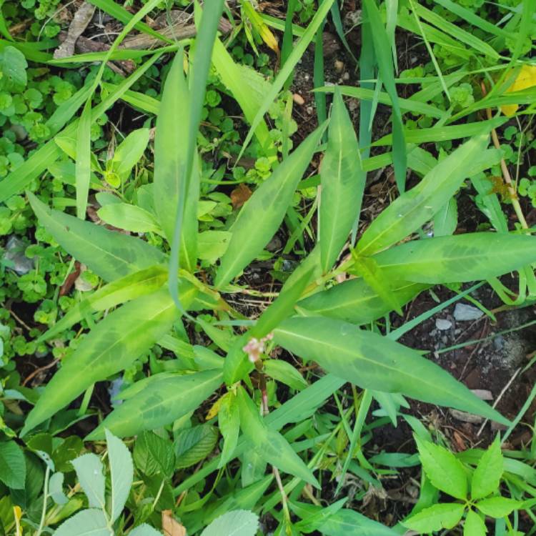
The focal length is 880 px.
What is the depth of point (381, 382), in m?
0.301
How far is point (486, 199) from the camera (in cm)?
43.3
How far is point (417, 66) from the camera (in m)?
0.452
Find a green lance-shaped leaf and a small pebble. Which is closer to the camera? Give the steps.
Green lance-shaped leaf: pixel (376, 362), depth ≈ 30.2 cm
Small pebble: pixel (465, 417), depth ≈ 45.5 cm
Comparison: 30.2 < 45.5
Closer: green lance-shaped leaf
